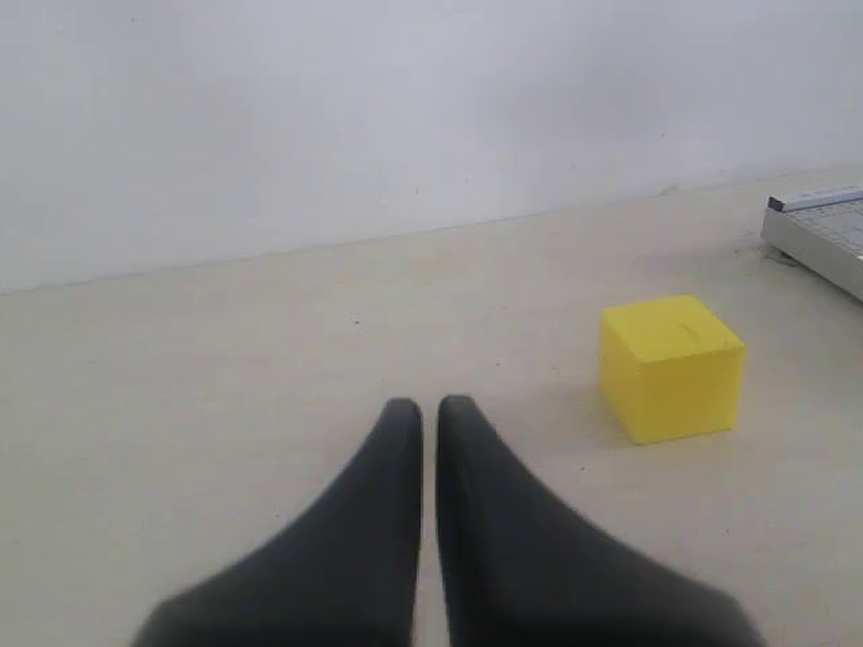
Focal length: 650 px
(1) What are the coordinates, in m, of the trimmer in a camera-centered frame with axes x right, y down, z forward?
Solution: (0.315, -0.046, 0.517)
